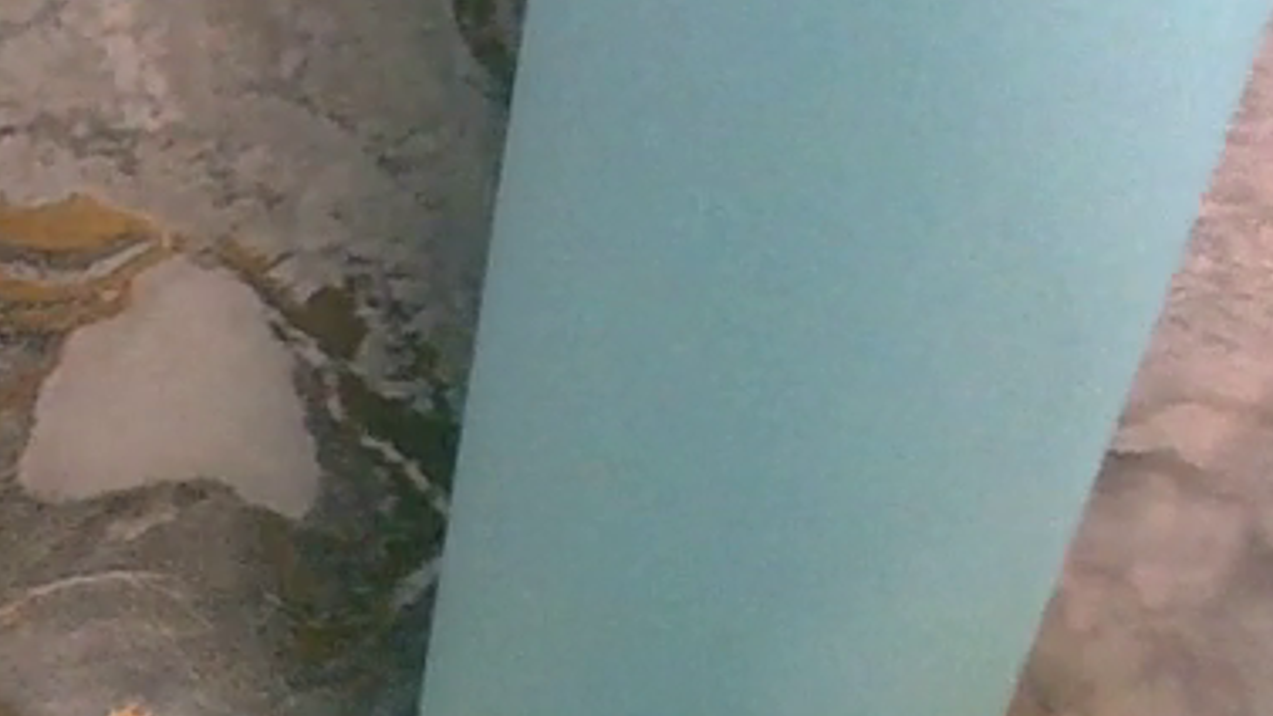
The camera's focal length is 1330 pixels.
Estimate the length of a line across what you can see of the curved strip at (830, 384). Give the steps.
Real size ≈ 4.2 cm
Edges: (480, 331), (1111, 428)
Size in pixels = √((1111 − 480)² + (428 − 331)²) = 638 px
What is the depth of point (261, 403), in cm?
9.6
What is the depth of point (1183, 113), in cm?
7.7
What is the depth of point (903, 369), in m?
0.077
